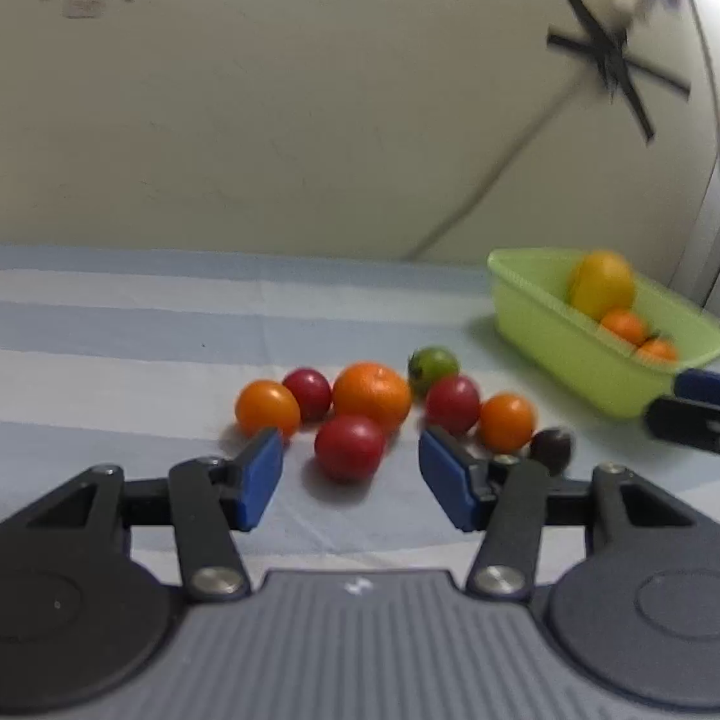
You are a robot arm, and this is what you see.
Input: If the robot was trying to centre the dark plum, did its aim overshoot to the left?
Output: Yes
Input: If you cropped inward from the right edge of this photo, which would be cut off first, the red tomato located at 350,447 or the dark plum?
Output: The dark plum
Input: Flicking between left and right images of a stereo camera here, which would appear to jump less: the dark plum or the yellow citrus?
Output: The yellow citrus
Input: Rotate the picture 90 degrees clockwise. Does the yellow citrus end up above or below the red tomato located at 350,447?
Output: Below
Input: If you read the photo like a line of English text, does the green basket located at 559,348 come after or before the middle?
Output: After
